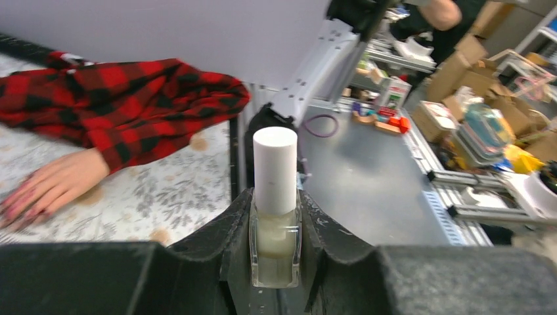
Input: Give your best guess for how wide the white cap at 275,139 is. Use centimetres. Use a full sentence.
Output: Side to side, the width of the white cap at 275,139 is about 1.5 cm.
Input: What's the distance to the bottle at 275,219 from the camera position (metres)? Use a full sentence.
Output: Measured from the camera, the bottle at 275,219 is 0.110 m away.
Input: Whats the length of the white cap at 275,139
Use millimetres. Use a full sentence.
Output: At full length, the white cap at 275,139 measures close to 33 mm.
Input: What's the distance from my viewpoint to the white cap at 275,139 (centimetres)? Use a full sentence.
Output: The distance between the lens and the white cap at 275,139 is 9.7 cm.
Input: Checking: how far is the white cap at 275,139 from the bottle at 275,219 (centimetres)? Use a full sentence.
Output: From the white cap at 275,139 to the bottle at 275,219 it is 3.3 cm.
